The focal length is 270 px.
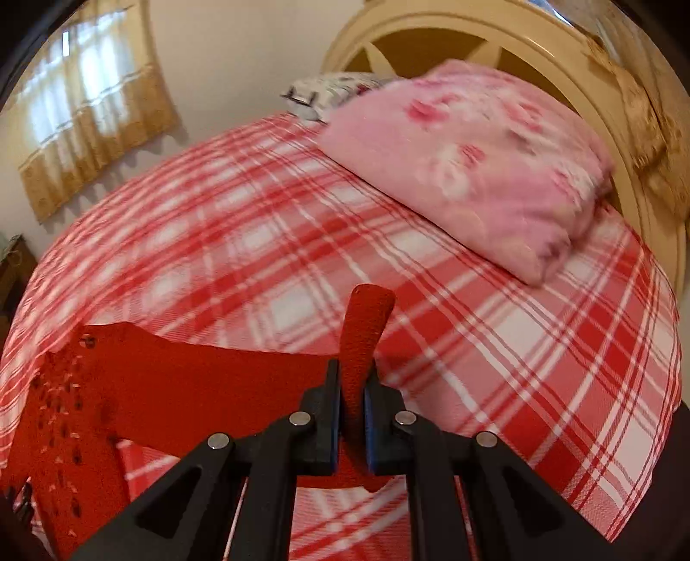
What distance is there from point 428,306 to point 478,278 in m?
0.067

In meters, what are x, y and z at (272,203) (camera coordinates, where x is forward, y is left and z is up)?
(0.427, 0.130, 0.164)

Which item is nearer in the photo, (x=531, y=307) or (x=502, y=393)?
(x=502, y=393)

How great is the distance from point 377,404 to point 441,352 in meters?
0.136

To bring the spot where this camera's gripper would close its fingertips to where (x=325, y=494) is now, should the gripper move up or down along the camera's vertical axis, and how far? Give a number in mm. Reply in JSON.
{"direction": "down", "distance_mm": 99}

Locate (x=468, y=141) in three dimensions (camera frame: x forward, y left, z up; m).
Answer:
(0.292, -0.169, 0.217)

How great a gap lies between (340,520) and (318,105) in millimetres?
961

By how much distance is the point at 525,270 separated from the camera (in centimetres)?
23.1

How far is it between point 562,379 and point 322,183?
465 mm

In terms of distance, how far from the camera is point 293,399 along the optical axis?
204 millimetres

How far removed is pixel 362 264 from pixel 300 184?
0.251 m

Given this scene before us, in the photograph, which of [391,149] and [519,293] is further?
[391,149]

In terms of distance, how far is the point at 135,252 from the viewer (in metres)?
0.415

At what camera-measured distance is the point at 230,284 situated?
1.034 feet

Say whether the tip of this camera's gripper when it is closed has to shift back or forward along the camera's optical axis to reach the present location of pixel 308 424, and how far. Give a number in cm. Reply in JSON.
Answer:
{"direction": "back", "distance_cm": 5.3}

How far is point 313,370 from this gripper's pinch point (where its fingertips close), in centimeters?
10.0

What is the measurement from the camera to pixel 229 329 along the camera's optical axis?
0.271 m

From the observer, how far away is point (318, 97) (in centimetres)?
69.8

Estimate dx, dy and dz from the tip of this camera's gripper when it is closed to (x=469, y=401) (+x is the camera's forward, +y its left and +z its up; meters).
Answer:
(0.046, -0.092, -0.041)

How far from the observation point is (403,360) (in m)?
0.210

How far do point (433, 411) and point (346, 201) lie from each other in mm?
333

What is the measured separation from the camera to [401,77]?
2.296 feet

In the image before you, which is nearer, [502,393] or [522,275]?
[502,393]

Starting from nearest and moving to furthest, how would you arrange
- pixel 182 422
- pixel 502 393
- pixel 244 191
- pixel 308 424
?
pixel 308 424 → pixel 502 393 → pixel 182 422 → pixel 244 191

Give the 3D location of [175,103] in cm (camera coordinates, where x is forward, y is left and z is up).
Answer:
(119.1, 121.5, 137.9)

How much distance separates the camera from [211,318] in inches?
11.23

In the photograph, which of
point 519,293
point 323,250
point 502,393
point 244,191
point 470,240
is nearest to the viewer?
point 502,393
